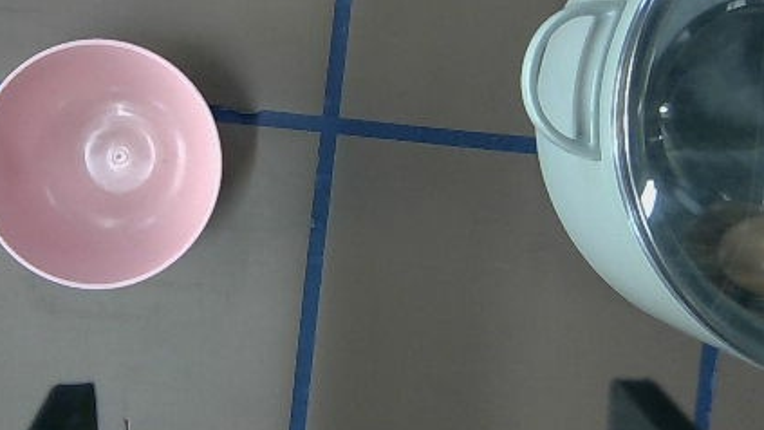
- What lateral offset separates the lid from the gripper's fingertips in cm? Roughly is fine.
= right: 23
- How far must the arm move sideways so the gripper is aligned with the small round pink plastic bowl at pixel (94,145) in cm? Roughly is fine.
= left: 13
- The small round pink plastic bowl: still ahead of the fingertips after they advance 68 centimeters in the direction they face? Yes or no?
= No.
